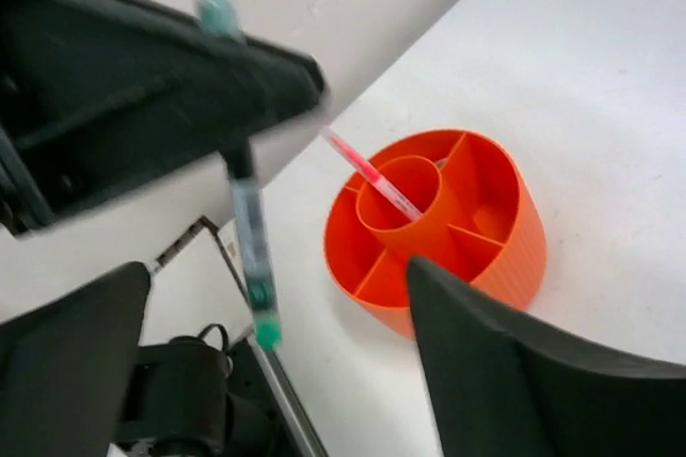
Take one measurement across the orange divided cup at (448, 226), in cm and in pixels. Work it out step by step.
Actual span ≈ 14.6 cm
Opposite edges: (326, 259), (533, 204)
Span in the image = sqrt((533 - 326)^2 + (259 - 204)^2) = 214 px
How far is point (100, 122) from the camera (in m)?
0.135
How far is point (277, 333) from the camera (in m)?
0.167
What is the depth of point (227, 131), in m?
0.133
